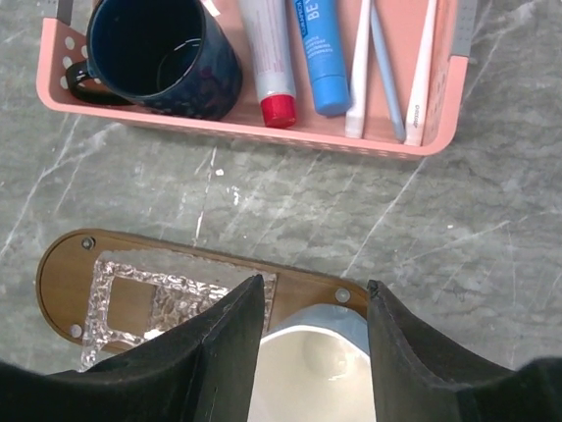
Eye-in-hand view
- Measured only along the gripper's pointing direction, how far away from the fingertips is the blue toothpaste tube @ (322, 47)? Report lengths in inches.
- It's 9.5 inches.
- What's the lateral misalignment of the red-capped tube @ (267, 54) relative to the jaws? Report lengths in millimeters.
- My estimate is 45 millimeters to the left.
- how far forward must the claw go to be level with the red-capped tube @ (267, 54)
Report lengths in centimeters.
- Roughly 24.3 centimeters.
